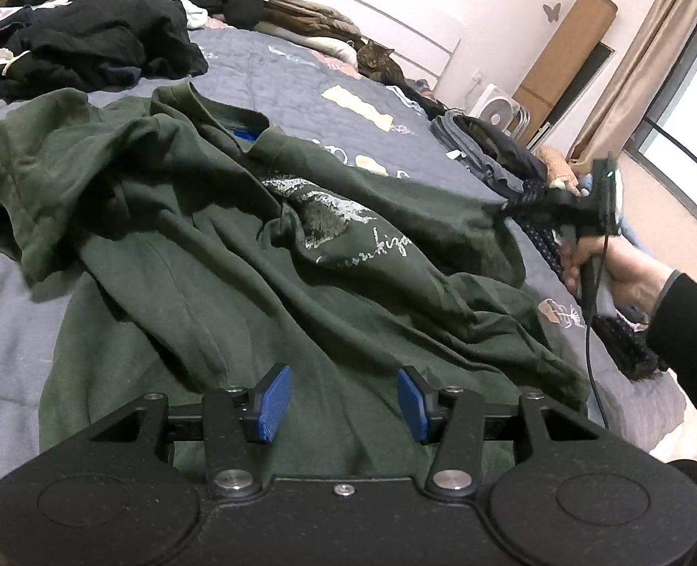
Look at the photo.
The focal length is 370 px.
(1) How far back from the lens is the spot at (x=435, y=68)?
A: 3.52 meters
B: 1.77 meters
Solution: B
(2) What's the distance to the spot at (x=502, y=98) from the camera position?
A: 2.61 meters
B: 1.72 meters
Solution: B
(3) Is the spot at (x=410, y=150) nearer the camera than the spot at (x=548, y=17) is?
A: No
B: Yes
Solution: B
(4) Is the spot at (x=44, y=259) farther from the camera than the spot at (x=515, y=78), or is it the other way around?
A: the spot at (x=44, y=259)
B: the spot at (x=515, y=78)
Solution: B
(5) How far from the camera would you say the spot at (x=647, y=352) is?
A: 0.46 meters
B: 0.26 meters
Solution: A
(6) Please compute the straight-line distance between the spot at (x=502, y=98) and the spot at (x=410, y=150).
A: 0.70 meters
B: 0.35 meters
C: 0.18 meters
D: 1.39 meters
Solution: D
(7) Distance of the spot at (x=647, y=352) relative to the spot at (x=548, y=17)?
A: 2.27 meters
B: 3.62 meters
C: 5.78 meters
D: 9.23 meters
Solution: A
